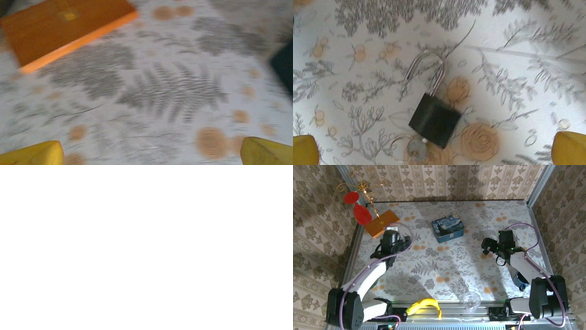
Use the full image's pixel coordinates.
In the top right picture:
1. What forward advance puts the fingertips level with the key at pixel column 417, row 149? Tell me briefly.
Estimated 6.3 cm.
2. How far ahead of your fingertips is the small dark grey metal padlock at pixel column 434, row 120, counting only the way the gripper faces? Tell me briefly.
About 6.2 cm.
3. how far left right up down to get on the key at pixel column 417, row 149
Tell me briefly.
1.2 cm to the left and 6.8 cm down, roughly.
